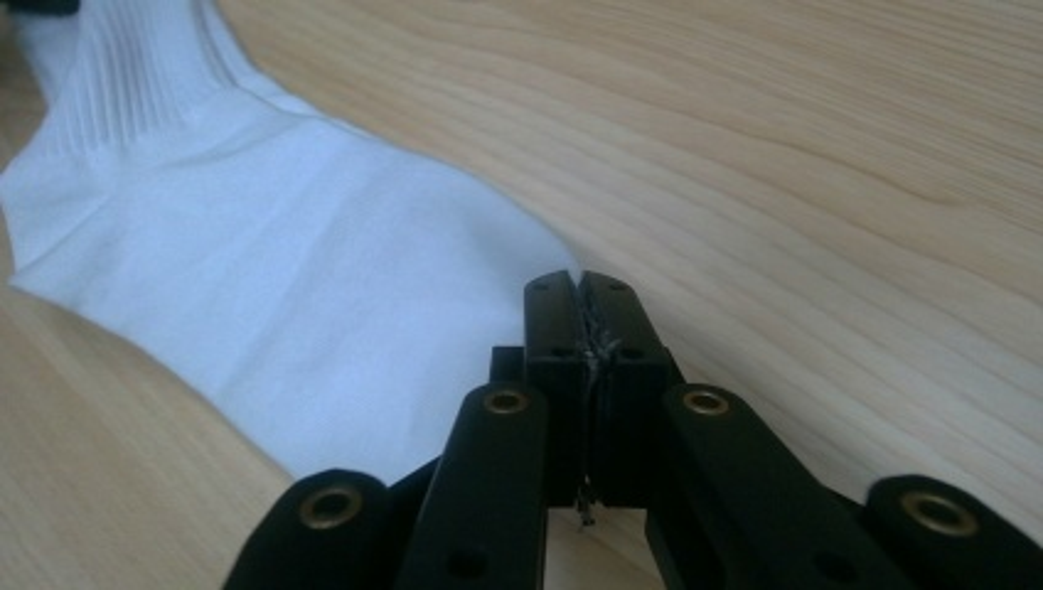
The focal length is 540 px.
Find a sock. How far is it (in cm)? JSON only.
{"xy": [308, 264], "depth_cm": 15.3}
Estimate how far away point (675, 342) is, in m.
0.133
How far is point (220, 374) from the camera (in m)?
0.142
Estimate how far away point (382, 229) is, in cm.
14.8
